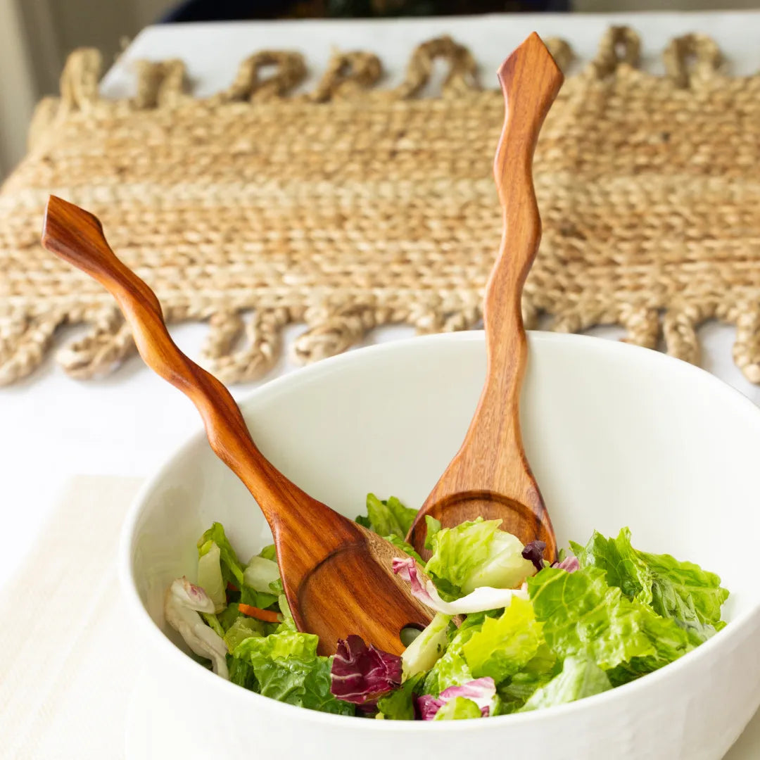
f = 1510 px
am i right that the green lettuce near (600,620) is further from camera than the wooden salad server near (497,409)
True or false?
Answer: false
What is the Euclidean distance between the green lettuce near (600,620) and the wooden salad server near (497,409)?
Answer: 16.5 centimetres
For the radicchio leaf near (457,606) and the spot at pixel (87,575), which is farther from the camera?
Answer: the spot at pixel (87,575)
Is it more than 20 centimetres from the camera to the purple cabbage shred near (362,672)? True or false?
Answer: true
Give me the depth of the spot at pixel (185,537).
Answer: 67.8 centimetres
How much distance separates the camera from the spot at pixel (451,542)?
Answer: 66.8 centimetres
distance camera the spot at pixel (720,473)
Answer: 67.3 centimetres
